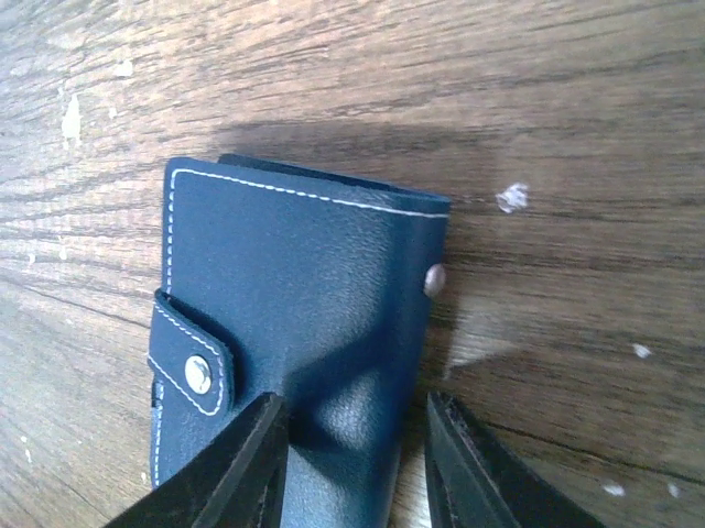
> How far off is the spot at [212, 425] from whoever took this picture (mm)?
That's 108 mm.
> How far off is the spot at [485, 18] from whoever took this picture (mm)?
That's 83 mm.
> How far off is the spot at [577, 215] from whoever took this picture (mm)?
That's 78 mm.
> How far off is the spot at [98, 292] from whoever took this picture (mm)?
That's 176 mm.
